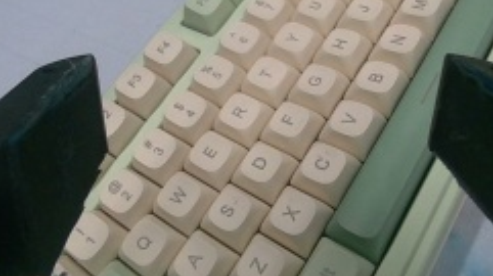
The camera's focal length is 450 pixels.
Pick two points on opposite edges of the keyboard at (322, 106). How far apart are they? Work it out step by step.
Physical size ≈ 13.3 cm
Endpoints: (183, 7), (460, 204)
Size in pixels = √((460 − 183)² + (204 − 7)²) = 340 px
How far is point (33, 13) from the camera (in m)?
0.304
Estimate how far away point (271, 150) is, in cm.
15.3
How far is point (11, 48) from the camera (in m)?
0.288
